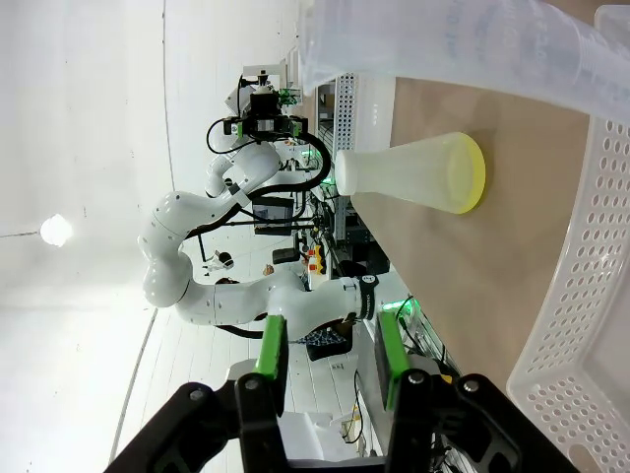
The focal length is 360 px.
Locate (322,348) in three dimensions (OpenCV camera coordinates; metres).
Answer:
(0.048, 0.958, 3.125)

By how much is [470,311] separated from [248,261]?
13.485ft

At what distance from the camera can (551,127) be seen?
0.271 meters

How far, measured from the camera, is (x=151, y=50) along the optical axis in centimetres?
333.3

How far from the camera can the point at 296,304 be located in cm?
88.6

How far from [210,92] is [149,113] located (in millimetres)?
765

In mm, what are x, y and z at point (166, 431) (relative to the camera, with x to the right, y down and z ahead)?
(-41, 51, 82)

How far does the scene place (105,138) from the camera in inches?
143.14

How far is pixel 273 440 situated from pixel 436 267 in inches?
19.50

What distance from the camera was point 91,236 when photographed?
4113 mm

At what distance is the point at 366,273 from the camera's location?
103.12 inches

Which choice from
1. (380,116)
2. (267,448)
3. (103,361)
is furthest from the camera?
(103,361)

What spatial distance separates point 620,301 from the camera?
0.204 meters

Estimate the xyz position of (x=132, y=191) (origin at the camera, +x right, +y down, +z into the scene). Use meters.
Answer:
(-2.300, -0.625, 4.015)

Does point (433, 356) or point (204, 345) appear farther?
point (204, 345)

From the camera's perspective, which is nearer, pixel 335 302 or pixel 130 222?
pixel 335 302

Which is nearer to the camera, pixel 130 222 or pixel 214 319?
pixel 214 319

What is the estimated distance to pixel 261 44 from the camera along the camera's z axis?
11.954 feet

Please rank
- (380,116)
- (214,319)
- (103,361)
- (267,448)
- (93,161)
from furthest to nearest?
(93,161) → (103,361) → (214,319) → (380,116) → (267,448)

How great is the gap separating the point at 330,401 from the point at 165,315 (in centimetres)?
199.0

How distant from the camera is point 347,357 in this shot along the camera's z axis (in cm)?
310.9

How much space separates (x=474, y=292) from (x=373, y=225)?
0.431 m

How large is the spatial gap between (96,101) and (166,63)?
95.8cm
